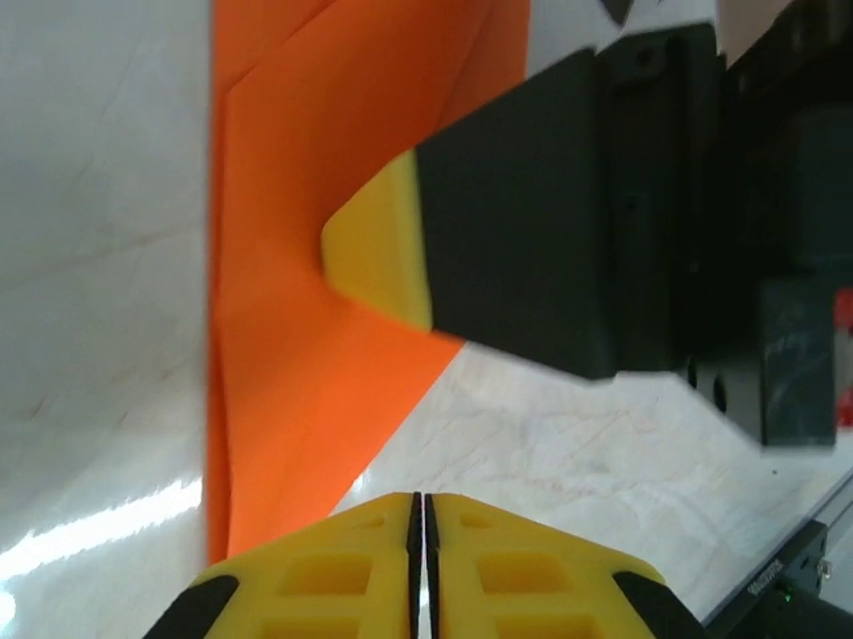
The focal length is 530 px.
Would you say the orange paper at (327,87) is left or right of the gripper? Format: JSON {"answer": "left"}
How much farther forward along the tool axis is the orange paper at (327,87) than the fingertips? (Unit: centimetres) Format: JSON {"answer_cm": 6.9}
